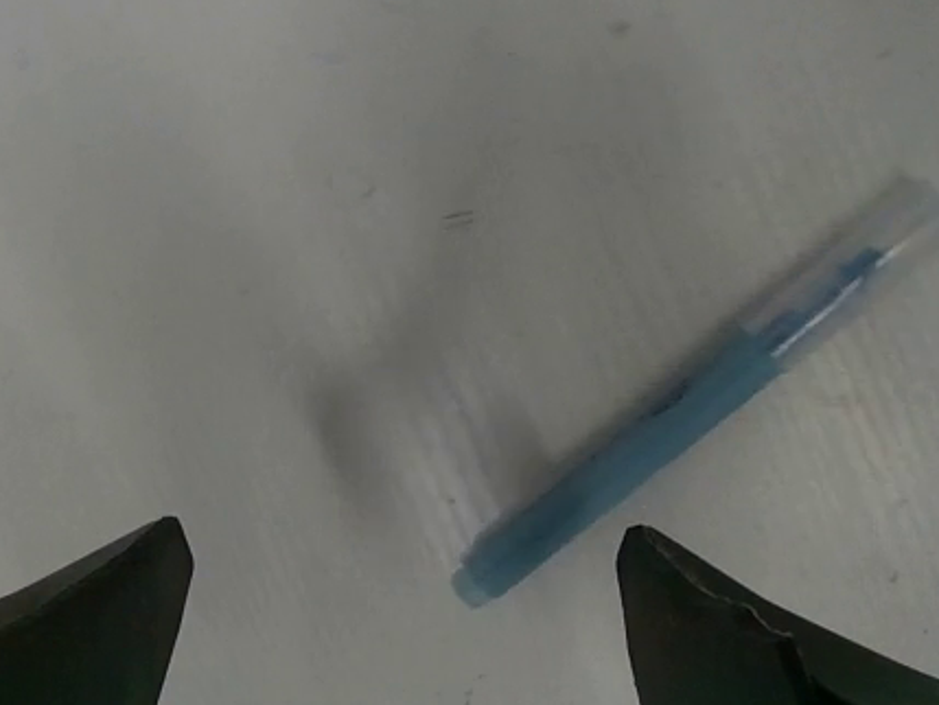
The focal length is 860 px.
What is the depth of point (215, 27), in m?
0.17
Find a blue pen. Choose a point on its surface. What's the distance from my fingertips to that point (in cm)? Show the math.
Where the fingertips would meet: at (402, 546), depth ≈ 14.9 cm
Blue pen: at (907, 217), depth ≈ 15.1 cm
Ahead = object depth - fingertip depth = 15.1 - 14.9 = 0.2 cm
Right of the fingertips ≈ 9.0 cm
Down from the fingertips ≈ -5.8 cm
Straight-line distance = √(ahead² + right² + down²) = √(0.2² + 9.0² + (-5.8)²) = 10.7 cm
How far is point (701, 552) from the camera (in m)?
0.18
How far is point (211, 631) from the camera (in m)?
0.21
